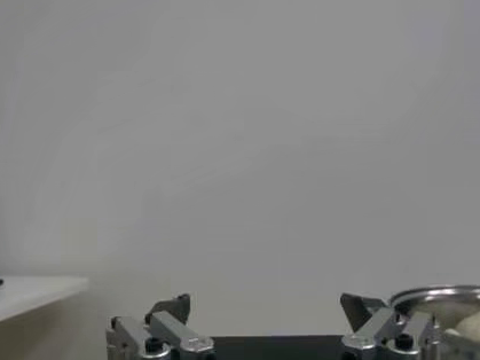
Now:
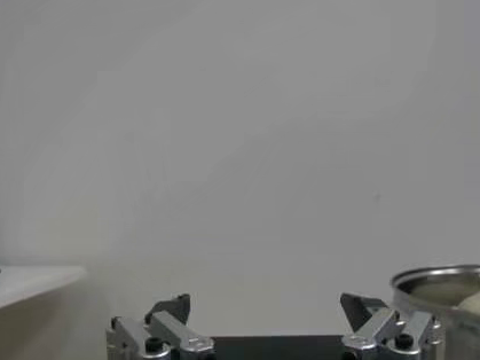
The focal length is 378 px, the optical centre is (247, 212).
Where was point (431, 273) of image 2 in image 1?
[429, 293]
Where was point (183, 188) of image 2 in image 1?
[186, 202]
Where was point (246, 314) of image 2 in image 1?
[246, 328]
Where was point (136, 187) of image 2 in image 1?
[139, 200]
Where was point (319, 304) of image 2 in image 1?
[318, 319]
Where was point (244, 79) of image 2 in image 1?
[248, 96]
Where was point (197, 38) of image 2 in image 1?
[202, 55]
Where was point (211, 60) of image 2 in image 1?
[216, 77]
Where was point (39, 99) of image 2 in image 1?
[46, 111]
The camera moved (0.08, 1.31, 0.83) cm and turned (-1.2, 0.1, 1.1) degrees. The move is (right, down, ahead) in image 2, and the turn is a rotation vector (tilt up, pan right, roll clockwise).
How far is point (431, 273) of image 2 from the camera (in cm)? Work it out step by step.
In image 1: (429, 293)
Lens distortion: small
Corrected for the turn = (429, 293) rotated by (1.2, -0.1, -1.1) degrees = (429, 281)
Shift in y = 281 − 273 = 8 px, too small to triangulate
Depth by eye ≈ 49.4 cm
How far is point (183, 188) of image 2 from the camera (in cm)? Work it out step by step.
In image 1: (186, 202)
Lens distortion: small
Corrected for the turn = (186, 202) rotated by (1.2, -0.1, -1.1) degrees = (185, 195)
Shift in y = 195 − 188 = 7 px, too small to triangulate
Depth by eye ≈ 68.9 cm
